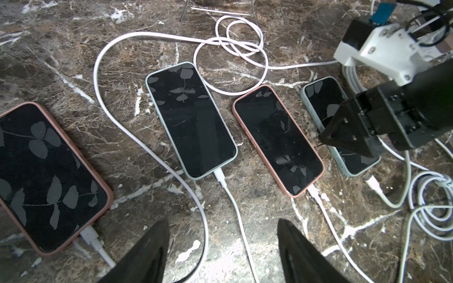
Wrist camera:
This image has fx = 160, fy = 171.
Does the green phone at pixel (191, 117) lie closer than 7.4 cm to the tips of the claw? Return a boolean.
false
